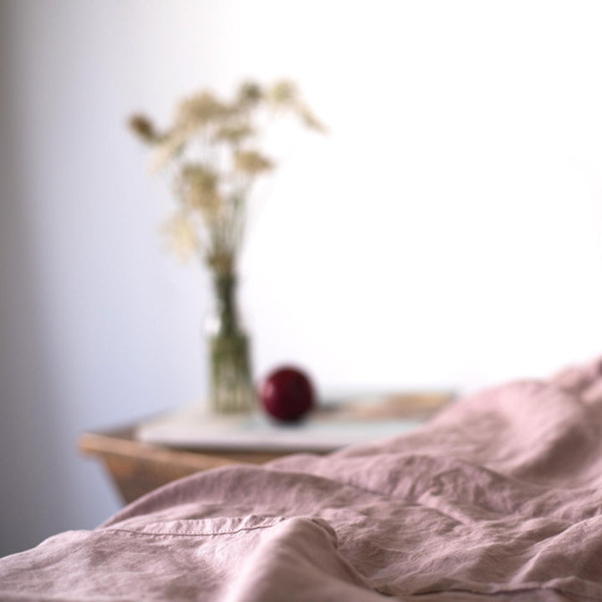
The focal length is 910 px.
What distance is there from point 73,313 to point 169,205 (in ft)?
1.32

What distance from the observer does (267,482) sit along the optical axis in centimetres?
57

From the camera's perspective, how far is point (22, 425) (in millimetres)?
2312

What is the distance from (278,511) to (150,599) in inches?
6.7

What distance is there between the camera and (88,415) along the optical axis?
7.29 ft

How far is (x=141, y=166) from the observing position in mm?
2033

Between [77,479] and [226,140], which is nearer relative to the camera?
[226,140]

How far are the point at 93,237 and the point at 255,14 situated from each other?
2.17 feet

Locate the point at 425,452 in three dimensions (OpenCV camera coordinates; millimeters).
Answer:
(91, 111, 667)

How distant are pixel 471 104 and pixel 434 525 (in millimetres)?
1184

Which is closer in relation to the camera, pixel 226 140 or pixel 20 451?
pixel 226 140

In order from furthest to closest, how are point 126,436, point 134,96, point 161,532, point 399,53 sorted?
point 134,96, point 399,53, point 126,436, point 161,532

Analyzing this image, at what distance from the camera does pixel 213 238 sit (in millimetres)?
1469

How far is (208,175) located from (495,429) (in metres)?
0.76

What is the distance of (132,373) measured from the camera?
2139 millimetres

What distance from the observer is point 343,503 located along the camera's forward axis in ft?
1.86

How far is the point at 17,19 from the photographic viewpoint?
2.18 m

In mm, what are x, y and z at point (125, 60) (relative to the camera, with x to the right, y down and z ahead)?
(-392, -537, 2033)

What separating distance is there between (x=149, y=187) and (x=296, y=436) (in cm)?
96

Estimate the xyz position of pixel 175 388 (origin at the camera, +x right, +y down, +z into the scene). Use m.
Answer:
(-0.29, 0.20, 2.08)

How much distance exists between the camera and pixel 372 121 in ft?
5.57

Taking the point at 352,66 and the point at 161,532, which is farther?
the point at 352,66

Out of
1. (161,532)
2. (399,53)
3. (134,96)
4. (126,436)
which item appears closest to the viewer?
(161,532)
